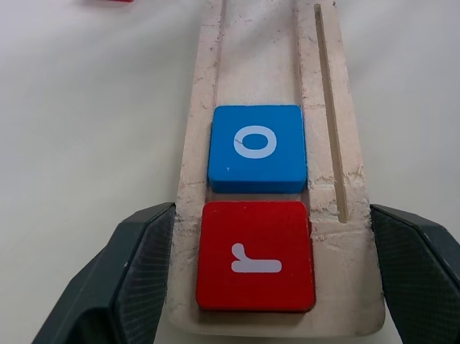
(1) To pick up the blue block, how wide is it across? Use a full sentence.
Solution: The blue block is roughly 1.2 in across.
(2) Which is nearer to us in this shot, the blue block or the pale wooden tray? Use a full sentence.
Solution: In this photo, of the blue block and the pale wooden tray, the one closer to the camera is the blue block.
(3) Please estimate how far the blue block at (257, 144) lies from the pale wooden tray at (268, 51). Use a full sentence.
Solution: In the real scene, the blue block at (257, 144) and the pale wooden tray at (268, 51) are separated by 2.2 in, point to point.
